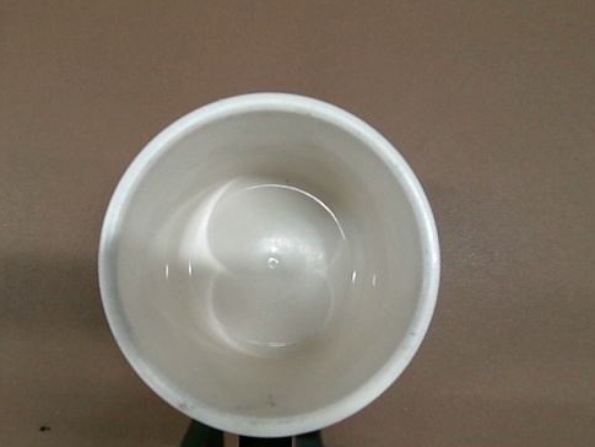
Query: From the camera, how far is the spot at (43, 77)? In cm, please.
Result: 22.4 cm
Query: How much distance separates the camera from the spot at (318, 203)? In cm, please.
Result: 19.4 cm
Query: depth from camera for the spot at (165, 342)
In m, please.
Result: 0.142 m
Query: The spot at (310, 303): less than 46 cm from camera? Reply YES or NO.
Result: YES
